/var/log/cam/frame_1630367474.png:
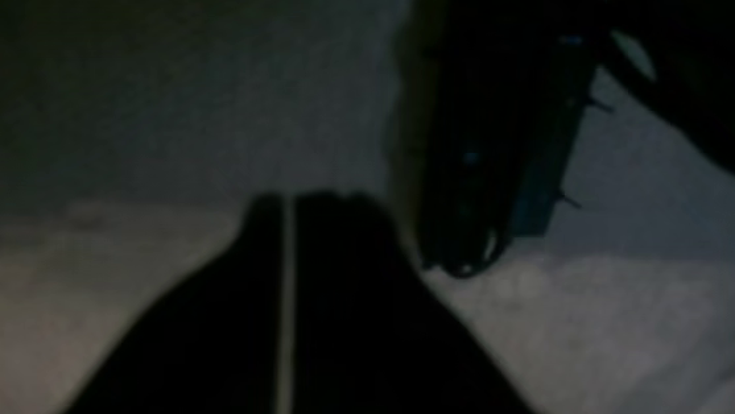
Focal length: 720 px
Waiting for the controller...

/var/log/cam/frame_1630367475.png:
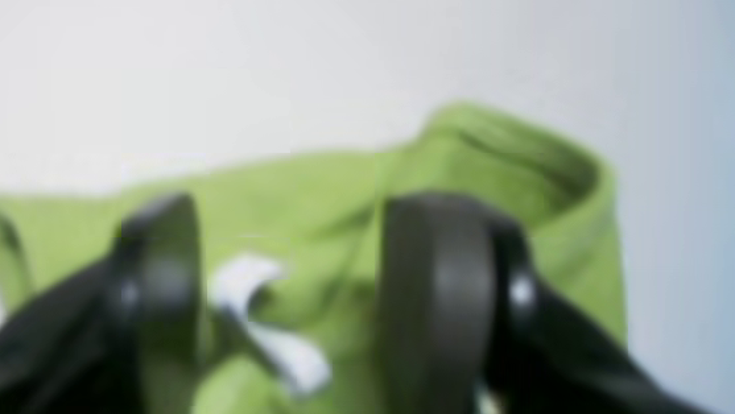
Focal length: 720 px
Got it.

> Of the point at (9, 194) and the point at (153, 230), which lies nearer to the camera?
point at (153, 230)
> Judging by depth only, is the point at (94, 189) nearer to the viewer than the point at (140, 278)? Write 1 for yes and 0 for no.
0
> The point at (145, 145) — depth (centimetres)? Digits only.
14.7
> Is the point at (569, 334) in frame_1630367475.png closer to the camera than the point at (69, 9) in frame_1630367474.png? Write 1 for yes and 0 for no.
1
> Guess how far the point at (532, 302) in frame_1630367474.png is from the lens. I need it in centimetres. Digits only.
73.8
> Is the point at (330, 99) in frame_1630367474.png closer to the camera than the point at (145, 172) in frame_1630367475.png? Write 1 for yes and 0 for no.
0
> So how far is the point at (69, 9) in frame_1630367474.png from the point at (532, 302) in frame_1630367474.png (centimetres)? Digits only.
50.7
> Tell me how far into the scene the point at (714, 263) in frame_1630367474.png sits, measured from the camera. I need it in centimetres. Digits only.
71.4
